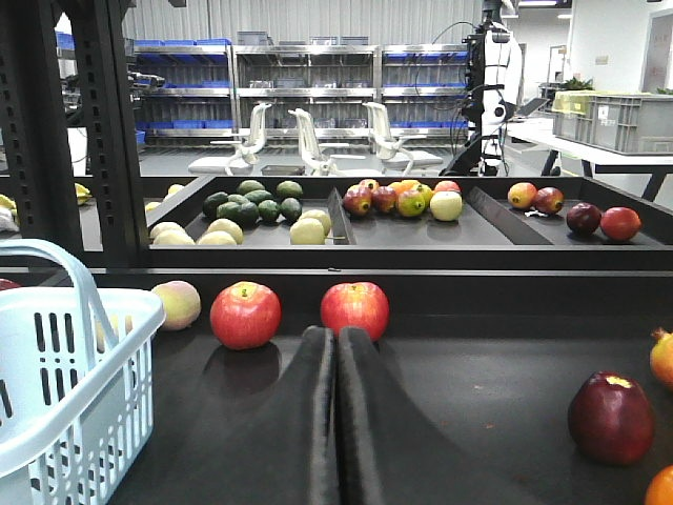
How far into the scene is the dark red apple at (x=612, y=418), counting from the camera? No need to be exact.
about 493 mm
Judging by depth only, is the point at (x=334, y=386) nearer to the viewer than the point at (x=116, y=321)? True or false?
true
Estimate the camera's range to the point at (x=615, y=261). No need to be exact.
about 942 mm
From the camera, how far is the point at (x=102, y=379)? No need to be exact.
about 411 mm
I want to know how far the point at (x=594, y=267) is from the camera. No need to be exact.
about 948 mm
